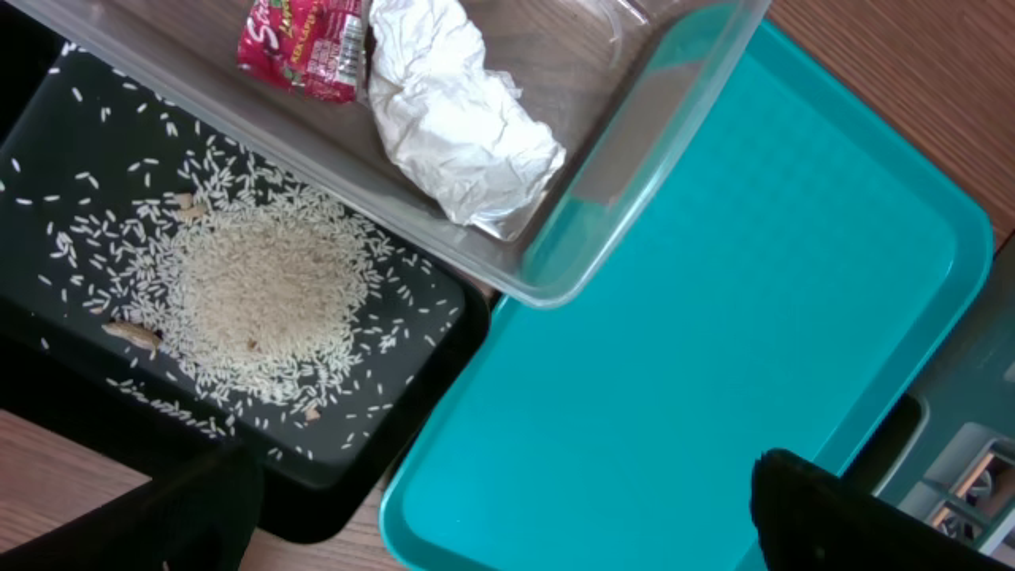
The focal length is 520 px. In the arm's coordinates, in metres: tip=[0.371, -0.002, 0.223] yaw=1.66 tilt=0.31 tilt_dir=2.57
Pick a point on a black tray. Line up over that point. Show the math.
Black tray: at (57, 390)
Spot straight below the gripper: (436, 263)
Error right in the picture: about -0.212 m
Error up in the picture: about -0.066 m
Picture right, in the arm's axes = (cos(yaw), sin(yaw)) = (cos(1.66), sin(1.66)) = (-0.089, 0.996)
Picture up, in the arm's axes = (-sin(yaw), cos(yaw)) = (-0.996, -0.089)
Move = error right * picture right + error up * picture up = -0.212 * (-0.089, 0.996) + (-0.066) * (-0.996, -0.089) = (0.085, -0.205) m
Target = tip + move = (0.371, -0.002) + (0.085, -0.205) = (0.456, -0.207) m
Distance to move = sqrt(0.085^2 + (-0.205)^2) = 0.222 m
Lined up to begin with (within 0.02 m)? 0.222 >= 0.02, so no
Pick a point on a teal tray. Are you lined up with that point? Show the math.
Teal tray: at (755, 325)
Spot straight below the gripper: (436, 263)
Error right in the picture: about 0.222 m
Error up in the picture: about -0.050 m
Picture right, in the arm's axes = (cos(yaw), sin(yaw)) = (cos(1.66), sin(1.66)) = (-0.089, 0.996)
Picture up, in the arm's axes = (-sin(yaw), cos(yaw)) = (-0.996, -0.089)
Move = error right * picture right + error up * picture up = 0.222 * (-0.089, 0.996) + (-0.050) * (-0.996, -0.089) = (0.030, 0.226) m
Target = tip + move = (0.371, -0.002) + (0.030, 0.226) = (0.401, 0.224) m
Distance to move = sqrt(0.030^2 + 0.226^2) = 0.228 m
Lined up (within 0.02 m)? 0.228 >= 0.02, so no
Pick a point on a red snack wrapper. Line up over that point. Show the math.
Red snack wrapper: at (302, 42)
Spot straight below the gripper: (436, 263)
Error right in the picture: about -0.067 m
Error up in the picture: about 0.117 m
Picture right, in the arm's axes = (cos(yaw), sin(yaw)) = (cos(1.66), sin(1.66)) = (-0.089, 0.996)
Picture up, in the arm's axes = (-sin(yaw), cos(yaw)) = (-0.996, -0.089)
Move = error right * picture right + error up * picture up = -0.067 * (-0.089, 0.996) + 0.117 * (-0.996, -0.089) = (-0.111, -0.077) m
Target = tip + move = (0.371, -0.002) + (-0.111, -0.077) = (0.260, -0.079) m
Distance to move = sqrt((-0.111)^2 + (-0.077)^2) = 0.135 m
Lined up to begin with (within 0.02 m)? 0.135 >= 0.02, so no
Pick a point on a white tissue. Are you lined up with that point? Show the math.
White tissue: at (473, 151)
Spot straight below the gripper: (436, 263)
Error right in the picture: about 0.017 m
Error up in the picture: about 0.064 m
Picture right, in the arm's axes = (cos(yaw), sin(yaw)) = (cos(1.66), sin(1.66)) = (-0.089, 0.996)
Picture up, in the arm's axes = (-sin(yaw), cos(yaw)) = (-0.996, -0.089)
Move = error right * picture right + error up * picture up = 0.017 * (-0.089, 0.996) + 0.064 * (-0.996, -0.089) = (-0.065, 0.011) m
Target = tip + move = (0.371, -0.002) + (-0.065, 0.011) = (0.306, 0.009) m
Distance to move = sqrt((-0.065)^2 + 0.011^2) = 0.066 m
Lined up (within 0.02 m)? 0.066 >= 0.02, so no
